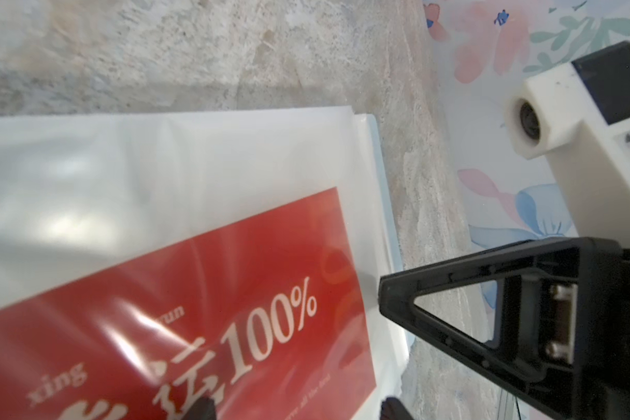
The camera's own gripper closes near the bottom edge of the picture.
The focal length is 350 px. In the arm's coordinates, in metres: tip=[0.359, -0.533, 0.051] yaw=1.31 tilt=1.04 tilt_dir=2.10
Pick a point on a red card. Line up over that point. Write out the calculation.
Red card: at (100, 364)
Where the gripper would land: (249, 395)
Offset right in the picture: about -0.046 m
Offset up in the picture: about 0.017 m
Picture right, in the arm's axes = (cos(yaw), sin(yaw)) = (cos(1.31), sin(1.31)) = (0.258, 0.966)
Picture up, in the arm's axes = (-sin(yaw), cos(yaw)) = (-0.966, 0.258)
Move = offset right * picture right + offset up * picture up = -0.046 * (0.258, 0.966) + 0.017 * (-0.966, 0.258) = (-0.028, -0.040) m
New position = tip + move = (0.359, -0.533) + (-0.028, -0.040) = (0.331, -0.573) m
Length of the move = sqrt((-0.028)^2 + (-0.040)^2) = 0.049 m
Already lined up (within 0.02 m)? 0.049 >= 0.02, so no
